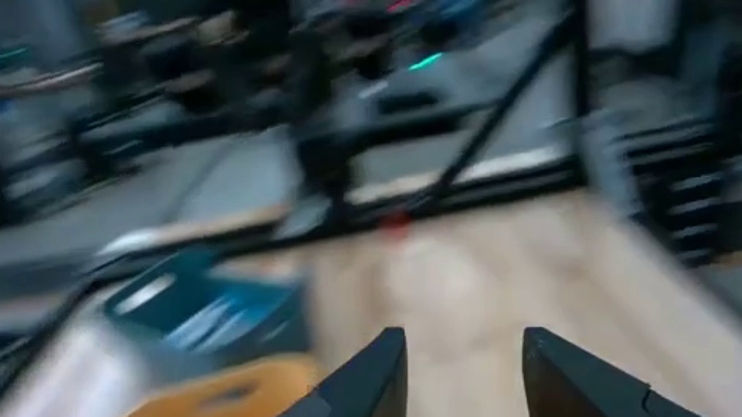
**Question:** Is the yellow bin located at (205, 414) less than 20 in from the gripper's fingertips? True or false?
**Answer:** true

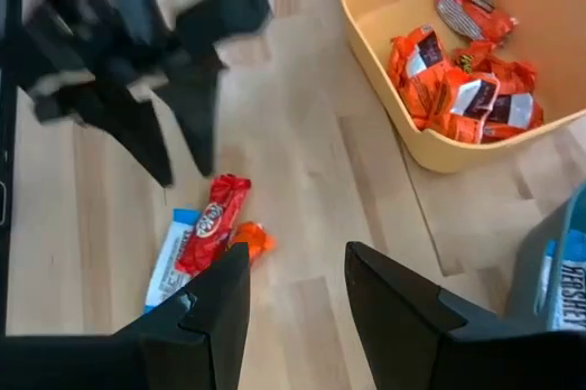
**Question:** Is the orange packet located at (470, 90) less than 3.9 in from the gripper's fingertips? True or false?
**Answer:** false

